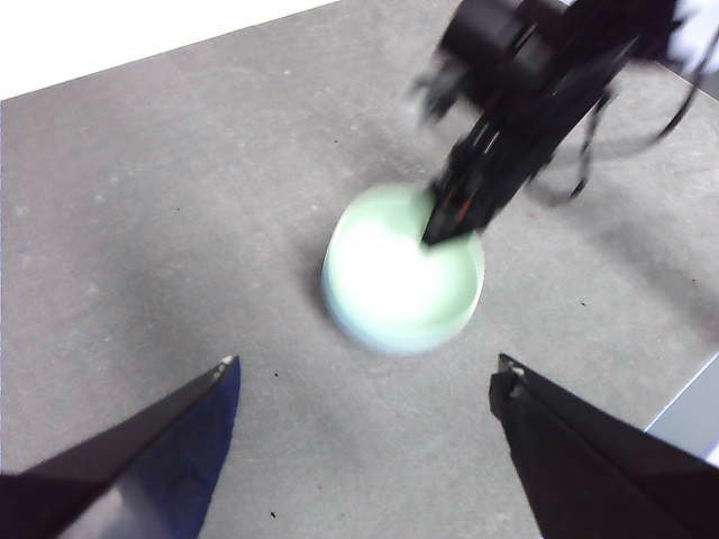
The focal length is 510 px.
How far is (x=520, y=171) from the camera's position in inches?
14.78

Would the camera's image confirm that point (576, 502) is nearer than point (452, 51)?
Yes

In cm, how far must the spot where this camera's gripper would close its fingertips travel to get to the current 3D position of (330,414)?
36.1

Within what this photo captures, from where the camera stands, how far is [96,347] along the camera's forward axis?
487 mm

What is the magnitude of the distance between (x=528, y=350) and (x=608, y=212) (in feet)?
0.851

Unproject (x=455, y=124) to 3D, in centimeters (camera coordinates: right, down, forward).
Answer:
(12.9, -21.5, 75.3)

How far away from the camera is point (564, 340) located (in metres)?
0.552

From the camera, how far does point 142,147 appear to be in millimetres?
650

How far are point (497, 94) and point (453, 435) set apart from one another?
304 millimetres

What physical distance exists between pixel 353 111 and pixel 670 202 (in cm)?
45.9

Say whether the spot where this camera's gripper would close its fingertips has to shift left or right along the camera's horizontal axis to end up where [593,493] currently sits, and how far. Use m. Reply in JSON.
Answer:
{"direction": "right", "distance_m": 0.038}

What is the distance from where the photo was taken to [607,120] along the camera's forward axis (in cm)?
80.1

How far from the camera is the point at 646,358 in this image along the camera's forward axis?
0.550 meters

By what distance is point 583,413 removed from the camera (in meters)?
0.097

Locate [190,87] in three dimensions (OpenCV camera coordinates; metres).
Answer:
(-0.253, -0.261, 0.731)

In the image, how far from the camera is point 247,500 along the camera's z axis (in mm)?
425

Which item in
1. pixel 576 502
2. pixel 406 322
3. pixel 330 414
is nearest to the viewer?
pixel 576 502

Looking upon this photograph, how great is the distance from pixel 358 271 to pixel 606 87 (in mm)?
237

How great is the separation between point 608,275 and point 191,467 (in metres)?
0.607

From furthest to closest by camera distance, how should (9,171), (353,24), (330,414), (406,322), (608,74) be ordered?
(353,24), (9,171), (330,414), (406,322), (608,74)

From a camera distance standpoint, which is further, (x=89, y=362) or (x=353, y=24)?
(x=353, y=24)

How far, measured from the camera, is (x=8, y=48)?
0.627 metres

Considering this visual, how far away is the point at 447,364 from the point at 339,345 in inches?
4.39

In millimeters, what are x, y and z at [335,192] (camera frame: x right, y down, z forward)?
(-41, -98, 645)

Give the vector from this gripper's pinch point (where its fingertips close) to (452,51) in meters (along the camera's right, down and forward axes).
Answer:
(0.055, -0.170, 0.202)

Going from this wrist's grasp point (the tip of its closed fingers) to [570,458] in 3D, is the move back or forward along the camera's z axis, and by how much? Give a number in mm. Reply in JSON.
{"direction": "back", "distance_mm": 39}

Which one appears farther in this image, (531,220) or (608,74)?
(531,220)
